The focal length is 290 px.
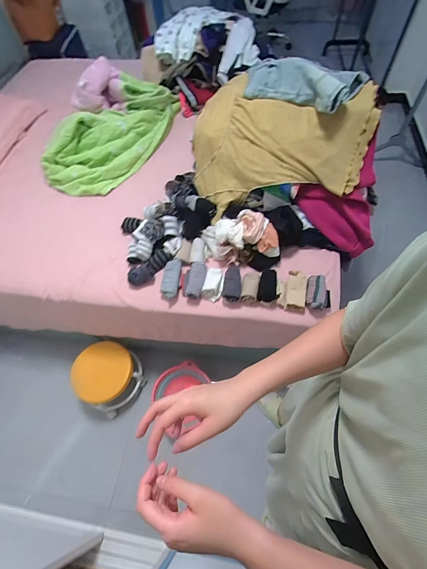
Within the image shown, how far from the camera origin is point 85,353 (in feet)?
3.914

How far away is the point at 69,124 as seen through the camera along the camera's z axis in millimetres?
1245

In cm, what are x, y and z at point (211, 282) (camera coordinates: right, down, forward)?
(-0.6, -0.6, 94.4)

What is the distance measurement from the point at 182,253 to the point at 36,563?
115.2 cm

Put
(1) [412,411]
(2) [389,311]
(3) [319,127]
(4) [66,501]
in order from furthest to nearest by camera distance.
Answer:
(4) [66,501], (3) [319,127], (2) [389,311], (1) [412,411]

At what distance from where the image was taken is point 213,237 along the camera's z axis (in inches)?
39.95

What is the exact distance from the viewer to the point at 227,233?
938 mm

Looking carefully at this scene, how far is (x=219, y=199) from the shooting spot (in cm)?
101.0

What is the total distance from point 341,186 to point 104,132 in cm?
110.4

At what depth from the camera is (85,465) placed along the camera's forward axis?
1263 mm

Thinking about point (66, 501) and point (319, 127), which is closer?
point (319, 127)

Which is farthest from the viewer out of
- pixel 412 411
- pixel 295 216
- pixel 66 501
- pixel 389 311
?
pixel 66 501

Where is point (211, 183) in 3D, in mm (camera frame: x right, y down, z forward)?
(-9, -368, 1041)

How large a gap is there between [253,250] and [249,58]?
1.196m

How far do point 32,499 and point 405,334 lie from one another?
153.2 centimetres

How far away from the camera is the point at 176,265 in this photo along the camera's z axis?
38.68 inches

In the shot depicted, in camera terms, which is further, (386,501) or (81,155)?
(81,155)

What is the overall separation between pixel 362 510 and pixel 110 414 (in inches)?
46.88

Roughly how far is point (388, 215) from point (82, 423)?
6.724ft

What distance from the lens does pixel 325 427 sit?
0.426m

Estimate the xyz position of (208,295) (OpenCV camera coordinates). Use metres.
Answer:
(-0.016, 0.037, 0.955)

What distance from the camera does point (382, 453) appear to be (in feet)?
0.915
